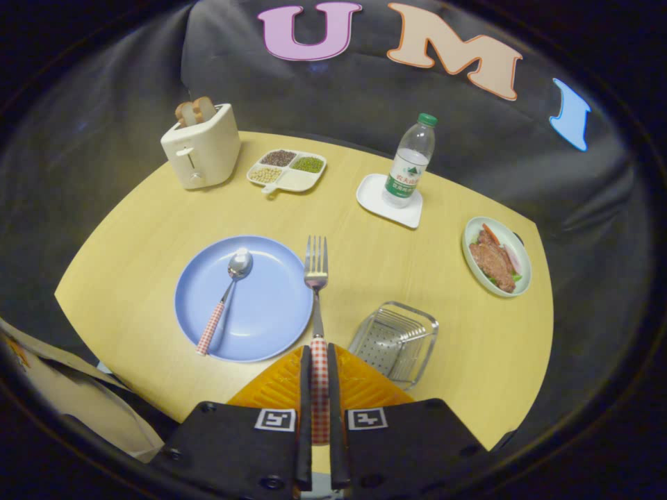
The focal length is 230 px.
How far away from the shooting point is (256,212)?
0.416 meters

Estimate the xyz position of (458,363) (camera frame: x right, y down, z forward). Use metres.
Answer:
(0.198, 0.198, 0.271)

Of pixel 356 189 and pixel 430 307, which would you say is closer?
pixel 430 307

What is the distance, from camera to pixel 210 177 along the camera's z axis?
41.8 cm

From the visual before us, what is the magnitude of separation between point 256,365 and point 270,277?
0.151 meters

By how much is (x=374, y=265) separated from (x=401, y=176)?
191 millimetres

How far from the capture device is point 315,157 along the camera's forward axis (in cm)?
51.2

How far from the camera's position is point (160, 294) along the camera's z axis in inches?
11.82

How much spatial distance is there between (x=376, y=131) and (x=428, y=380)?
66.6cm

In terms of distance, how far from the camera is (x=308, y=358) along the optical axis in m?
0.119

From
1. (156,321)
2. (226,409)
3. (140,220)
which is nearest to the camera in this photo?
(226,409)

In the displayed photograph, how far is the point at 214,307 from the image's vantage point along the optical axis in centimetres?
29.5

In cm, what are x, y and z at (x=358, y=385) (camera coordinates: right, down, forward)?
(1.3, 7.4, 9.0)

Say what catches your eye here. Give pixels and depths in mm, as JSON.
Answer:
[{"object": "single blue plate", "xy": [268, 312], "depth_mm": 300}]

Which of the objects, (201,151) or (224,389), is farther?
(201,151)

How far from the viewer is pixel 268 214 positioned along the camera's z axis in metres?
0.414

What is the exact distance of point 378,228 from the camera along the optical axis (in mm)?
416

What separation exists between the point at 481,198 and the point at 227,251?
0.629 metres
